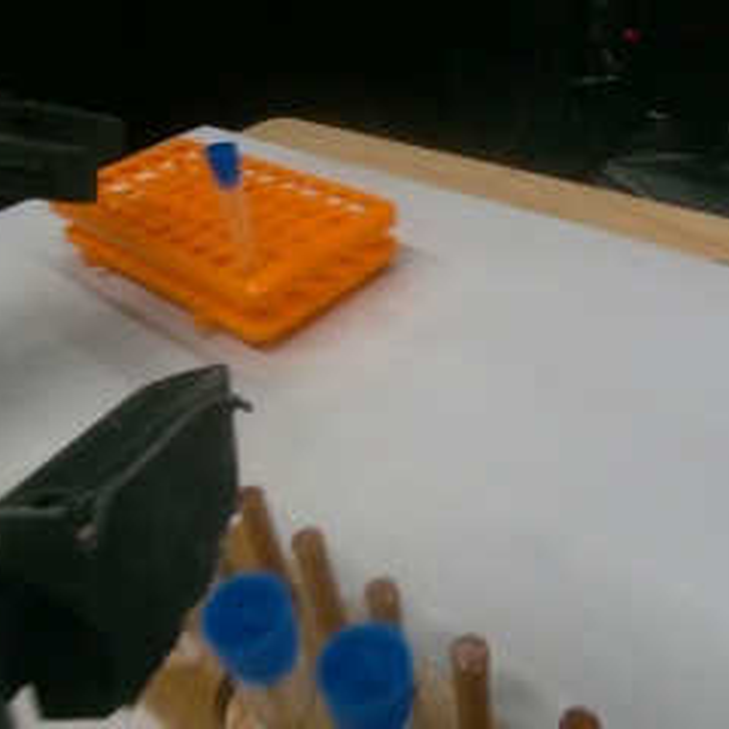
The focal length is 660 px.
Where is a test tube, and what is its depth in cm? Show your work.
Pixel: (366, 657)
Edges: (317, 675), (411, 675)
Size in the image = 411 - 317 = 94 px
Real size ≈ 1.6 cm
Distance from the camera = focal length · real size / size in the image = 660 · 1.6 / 94 = 11.2 cm
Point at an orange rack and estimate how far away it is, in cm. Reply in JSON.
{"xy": [147, 235], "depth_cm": 41.5}
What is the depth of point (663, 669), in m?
0.229
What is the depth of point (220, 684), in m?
0.153
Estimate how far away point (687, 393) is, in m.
0.334
